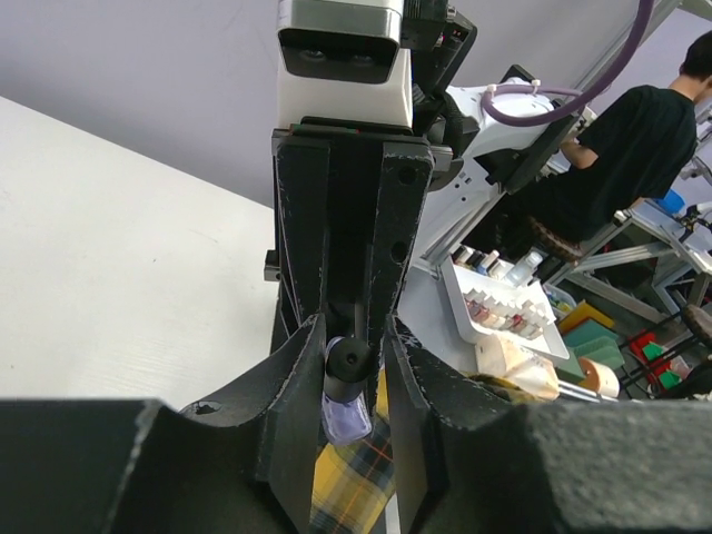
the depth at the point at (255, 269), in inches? 27.1 inches
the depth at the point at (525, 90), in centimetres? 44.3 centimetres
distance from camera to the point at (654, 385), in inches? 104.4 inches
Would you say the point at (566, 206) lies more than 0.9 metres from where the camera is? Yes
